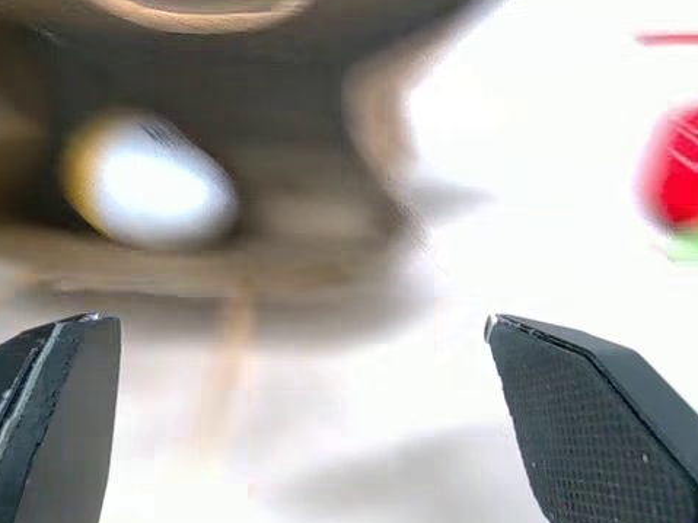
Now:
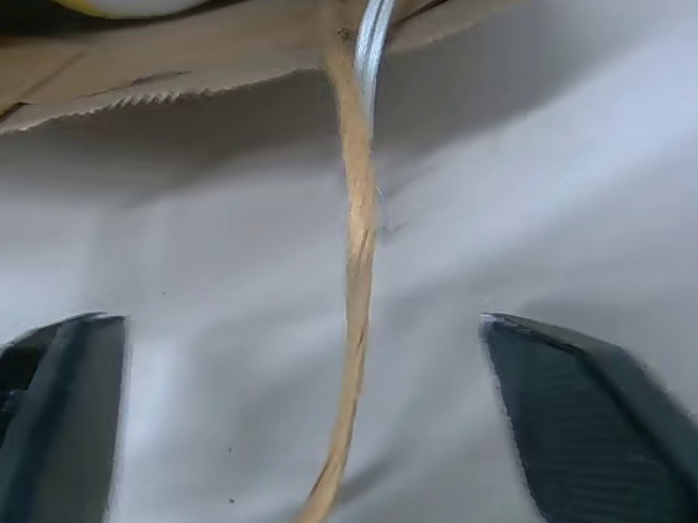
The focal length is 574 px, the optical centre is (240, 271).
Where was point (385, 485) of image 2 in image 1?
out of view
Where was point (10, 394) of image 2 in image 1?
on the gripper
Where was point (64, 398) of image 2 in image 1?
on the gripper
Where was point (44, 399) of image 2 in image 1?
on the gripper
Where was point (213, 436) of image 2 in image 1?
out of view
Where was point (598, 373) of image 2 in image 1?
on the gripper
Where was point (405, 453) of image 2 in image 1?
out of view
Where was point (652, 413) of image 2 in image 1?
on the gripper
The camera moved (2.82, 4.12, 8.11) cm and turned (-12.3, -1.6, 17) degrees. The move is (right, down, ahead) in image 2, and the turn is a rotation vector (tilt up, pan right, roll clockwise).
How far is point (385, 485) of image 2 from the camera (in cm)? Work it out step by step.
Match in image 1: out of view, so can't triangulate
Depth by eye ≈ 10.3 cm
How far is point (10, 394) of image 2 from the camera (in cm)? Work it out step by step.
Match in image 1: it moves with the camera, so can't triangulate
Depth by eye ≈ 6.6 cm
